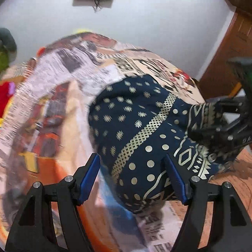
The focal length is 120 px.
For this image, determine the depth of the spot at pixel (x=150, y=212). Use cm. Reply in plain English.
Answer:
The depth of the spot at pixel (x=150, y=212) is 14.9 cm.
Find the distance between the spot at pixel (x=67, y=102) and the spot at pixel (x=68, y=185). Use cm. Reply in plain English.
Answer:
The actual distance between the spot at pixel (x=67, y=102) and the spot at pixel (x=68, y=185) is close to 27.2 cm.
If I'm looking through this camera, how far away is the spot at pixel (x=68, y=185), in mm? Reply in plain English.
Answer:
The depth of the spot at pixel (x=68, y=185) is 66 mm.
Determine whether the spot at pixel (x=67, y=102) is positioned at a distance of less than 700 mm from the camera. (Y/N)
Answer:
Y
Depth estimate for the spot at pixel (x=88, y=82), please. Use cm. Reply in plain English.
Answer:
The range from the camera to the spot at pixel (x=88, y=82) is 30.6 cm.
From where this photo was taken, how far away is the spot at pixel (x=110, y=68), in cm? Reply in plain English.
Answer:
The z-distance from the camera to the spot at pixel (x=110, y=68) is 37.3 cm.
